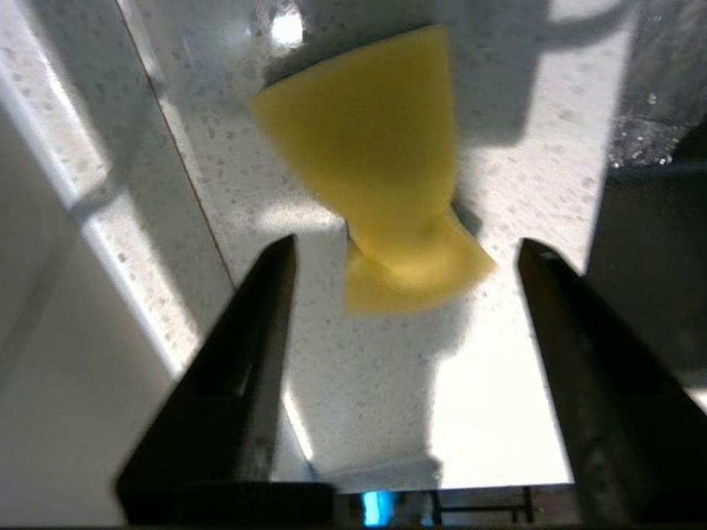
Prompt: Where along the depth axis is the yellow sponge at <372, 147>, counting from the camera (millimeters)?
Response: The depth is 161 millimeters.

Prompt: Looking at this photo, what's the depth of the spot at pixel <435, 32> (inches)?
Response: About 5.7 inches from the camera.

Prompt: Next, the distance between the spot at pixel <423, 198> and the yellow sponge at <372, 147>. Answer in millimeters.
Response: Close to 27 millimeters.

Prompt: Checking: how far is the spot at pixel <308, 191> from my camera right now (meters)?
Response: About 0.192 meters.

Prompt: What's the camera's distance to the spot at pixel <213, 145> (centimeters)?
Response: About 18.2 centimeters from the camera.

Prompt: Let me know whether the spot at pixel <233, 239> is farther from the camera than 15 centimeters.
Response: Yes

